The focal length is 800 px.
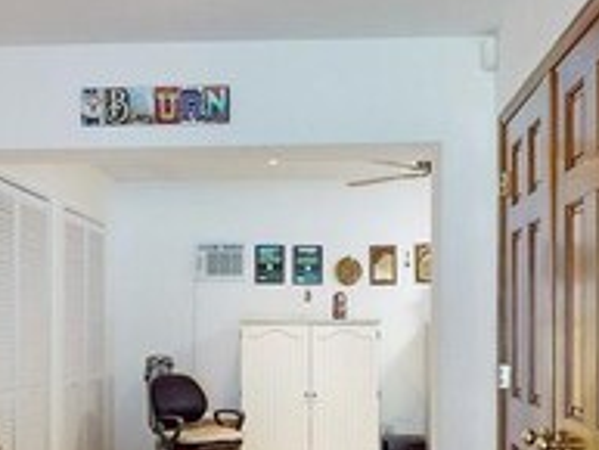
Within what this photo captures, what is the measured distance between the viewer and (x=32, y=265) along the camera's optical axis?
4.78 metres

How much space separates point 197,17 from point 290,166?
7.86 feet

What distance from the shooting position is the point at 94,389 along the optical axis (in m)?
5.76

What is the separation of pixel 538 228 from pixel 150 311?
13.5 ft

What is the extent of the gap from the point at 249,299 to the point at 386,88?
2.98 metres

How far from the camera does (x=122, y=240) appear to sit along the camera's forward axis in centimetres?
627

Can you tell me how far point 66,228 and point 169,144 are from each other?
213 centimetres

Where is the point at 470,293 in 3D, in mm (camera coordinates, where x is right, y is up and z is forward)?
(708, -300, 3328)

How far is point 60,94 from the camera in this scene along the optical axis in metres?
3.55

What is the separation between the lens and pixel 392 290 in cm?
613

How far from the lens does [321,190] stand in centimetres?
621

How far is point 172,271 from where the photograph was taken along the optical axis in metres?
6.21

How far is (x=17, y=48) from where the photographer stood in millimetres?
3564

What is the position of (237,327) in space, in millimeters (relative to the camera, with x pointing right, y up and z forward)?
(-481, -812, 6092)

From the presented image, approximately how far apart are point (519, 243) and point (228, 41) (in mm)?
1505

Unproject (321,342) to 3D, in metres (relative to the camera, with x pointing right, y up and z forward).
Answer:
(0.15, -0.86, 5.61)

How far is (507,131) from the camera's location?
3.14m
